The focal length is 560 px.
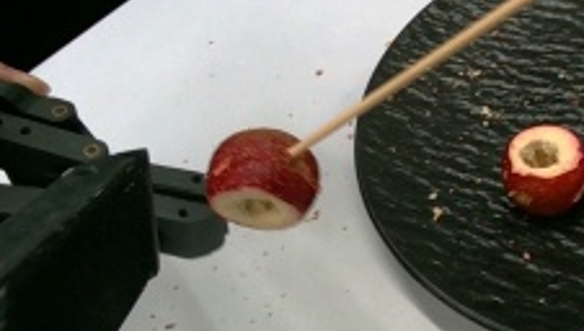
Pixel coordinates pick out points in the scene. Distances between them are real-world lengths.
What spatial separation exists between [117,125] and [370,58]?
0.588 ft

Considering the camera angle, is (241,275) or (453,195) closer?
(453,195)

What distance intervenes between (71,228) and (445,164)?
0.176m

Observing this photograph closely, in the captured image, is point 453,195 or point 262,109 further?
point 262,109

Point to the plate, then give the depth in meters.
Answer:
[546, 166], 0.182 meters

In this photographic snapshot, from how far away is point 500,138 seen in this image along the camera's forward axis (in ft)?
0.728

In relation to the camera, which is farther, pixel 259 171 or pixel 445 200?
pixel 445 200

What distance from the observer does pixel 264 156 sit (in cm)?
15.0

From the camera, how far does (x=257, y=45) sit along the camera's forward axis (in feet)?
1.200

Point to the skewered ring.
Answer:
[262,177]

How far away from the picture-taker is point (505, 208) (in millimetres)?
200

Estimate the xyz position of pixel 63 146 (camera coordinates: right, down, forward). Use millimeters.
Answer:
(-74, -7, 192)

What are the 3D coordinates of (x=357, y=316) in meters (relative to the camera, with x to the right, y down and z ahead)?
(0.026, 0.058, 0.218)

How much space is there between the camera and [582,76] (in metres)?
0.220

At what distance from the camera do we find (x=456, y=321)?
0.198 m

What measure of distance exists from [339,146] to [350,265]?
66 millimetres

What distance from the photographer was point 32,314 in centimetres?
6.6

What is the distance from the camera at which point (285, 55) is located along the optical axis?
13.59 inches

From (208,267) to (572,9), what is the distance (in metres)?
0.206
